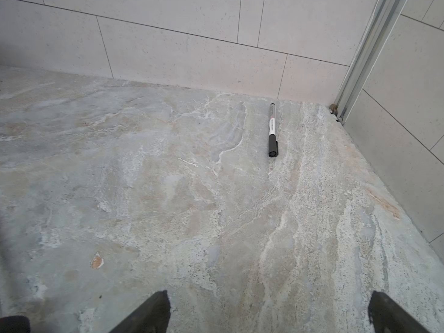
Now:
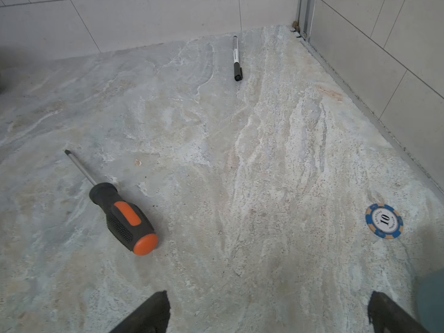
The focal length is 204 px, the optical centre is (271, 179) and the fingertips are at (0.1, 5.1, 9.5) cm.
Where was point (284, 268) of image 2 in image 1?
out of view
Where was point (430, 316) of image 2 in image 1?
out of view
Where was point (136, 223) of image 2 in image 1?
out of view
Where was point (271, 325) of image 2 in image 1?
out of view
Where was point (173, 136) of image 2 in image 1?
[170, 222]
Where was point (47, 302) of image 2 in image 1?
out of view
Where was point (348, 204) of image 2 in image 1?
out of view
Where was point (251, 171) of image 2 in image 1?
[282, 323]
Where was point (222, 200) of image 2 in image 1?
out of view
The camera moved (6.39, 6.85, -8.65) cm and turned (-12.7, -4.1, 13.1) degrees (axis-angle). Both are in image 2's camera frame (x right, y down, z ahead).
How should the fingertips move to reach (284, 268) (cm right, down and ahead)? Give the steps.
In image 1: out of view, so can't triangulate
Depth ≈ 19.6 cm
Right of the camera ≈ 1.2 cm
Down from the camera ≈ 8.0 cm
Offset = (right, down, depth) - fingertips = (1.2, 8.0, 19.6) - (0.1, 5.1, 9.5) = (1.1, 2.9, 10.1) cm
Between the fingers? no
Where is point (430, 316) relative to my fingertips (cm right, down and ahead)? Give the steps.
In image 1: out of view, so can't triangulate
Depth ≈ 16.4 cm
Right of the camera ≈ 12.8 cm
Down from the camera ≈ 10.3 cm
Offset = (right, down, depth) - fingertips = (12.8, 10.3, 16.4) - (0.1, 5.1, 9.5) = (12.7, 5.2, 6.9) cm
Between the fingers? no
